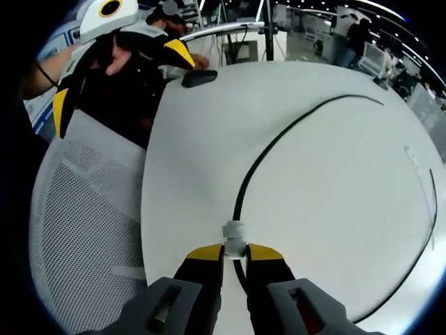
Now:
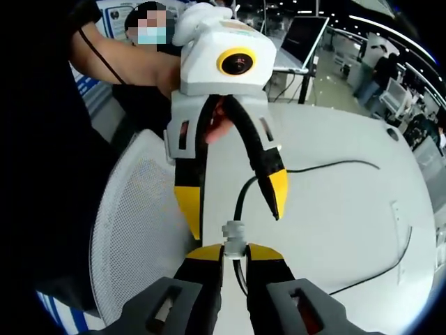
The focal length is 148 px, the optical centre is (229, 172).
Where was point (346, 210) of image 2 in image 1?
[356, 158]
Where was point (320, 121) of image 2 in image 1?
[292, 72]
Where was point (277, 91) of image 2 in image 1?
hidden
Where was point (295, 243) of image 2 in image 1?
[288, 222]
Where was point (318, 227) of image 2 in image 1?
[323, 189]
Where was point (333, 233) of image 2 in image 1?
[348, 194]
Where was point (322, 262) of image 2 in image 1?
[342, 246]
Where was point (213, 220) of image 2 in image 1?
[157, 205]
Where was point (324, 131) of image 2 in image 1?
[299, 79]
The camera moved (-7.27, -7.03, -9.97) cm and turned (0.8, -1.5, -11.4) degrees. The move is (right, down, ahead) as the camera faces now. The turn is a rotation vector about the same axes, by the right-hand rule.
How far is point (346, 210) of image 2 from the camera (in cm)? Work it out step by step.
Same point in image 1: (356, 158)
Lens distortion: too large to triangulate
Depth ≈ 26.8 cm
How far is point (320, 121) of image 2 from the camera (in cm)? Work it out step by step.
Same point in image 1: (292, 72)
Lens distortion: too large to triangulate
Depth ≈ 43.8 cm
